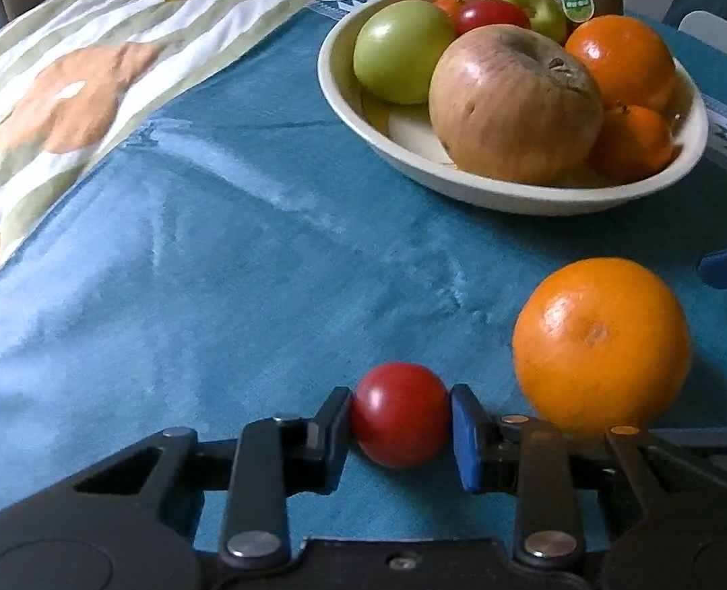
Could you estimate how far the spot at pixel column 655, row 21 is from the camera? around 28.8 cm
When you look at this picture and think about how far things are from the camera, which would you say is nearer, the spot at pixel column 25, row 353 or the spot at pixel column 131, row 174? the spot at pixel column 25, row 353
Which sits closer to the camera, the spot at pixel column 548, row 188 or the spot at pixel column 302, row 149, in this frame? the spot at pixel column 548, row 188
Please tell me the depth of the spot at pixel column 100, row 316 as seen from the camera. around 19.6 cm
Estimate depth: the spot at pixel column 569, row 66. around 17.2 cm
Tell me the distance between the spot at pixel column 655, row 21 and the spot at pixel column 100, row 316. around 40.4 cm
